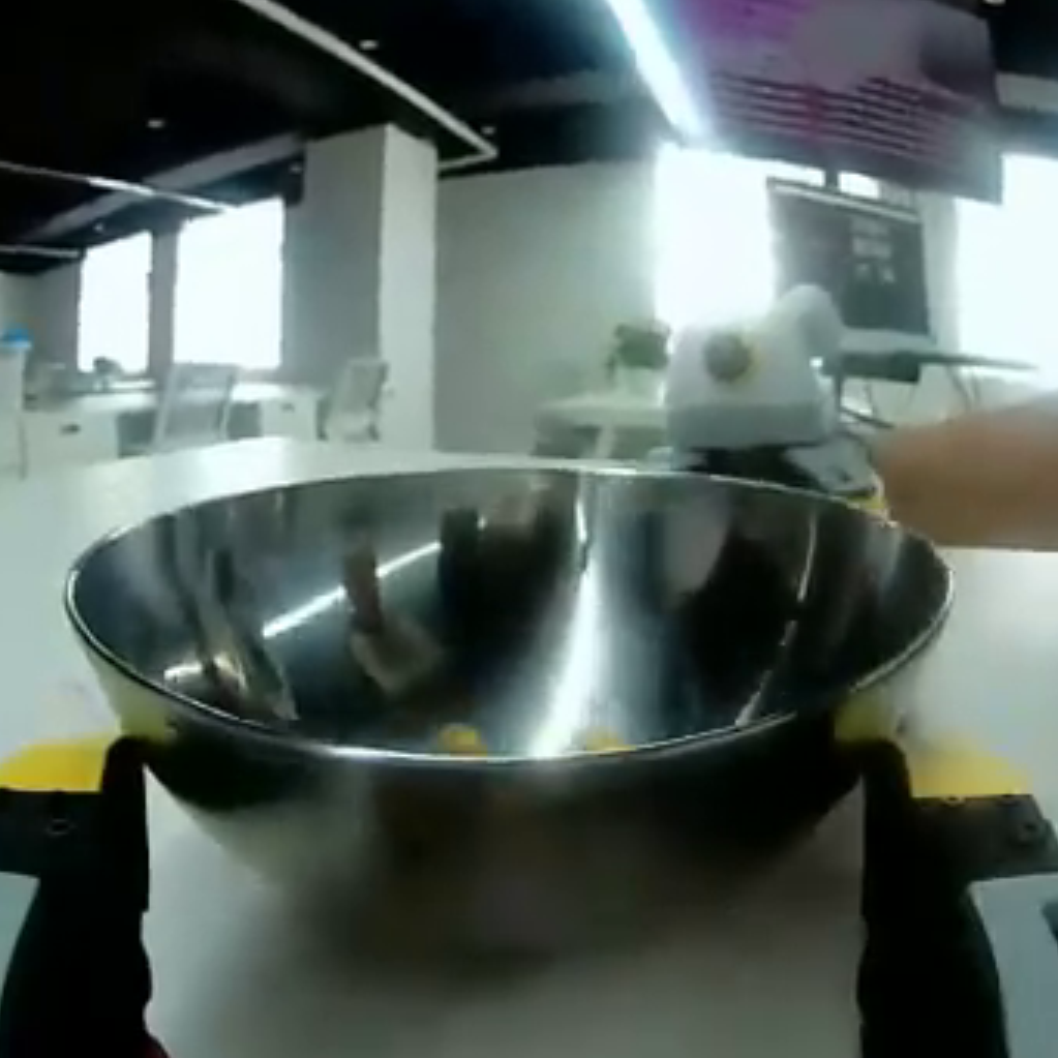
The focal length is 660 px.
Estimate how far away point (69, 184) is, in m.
4.288
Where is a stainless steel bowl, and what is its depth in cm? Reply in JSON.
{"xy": [504, 708], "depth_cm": 19.5}
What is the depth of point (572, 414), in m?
2.490
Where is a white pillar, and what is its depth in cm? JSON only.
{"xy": [358, 259], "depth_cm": 419.2}
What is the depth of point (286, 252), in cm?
482.8
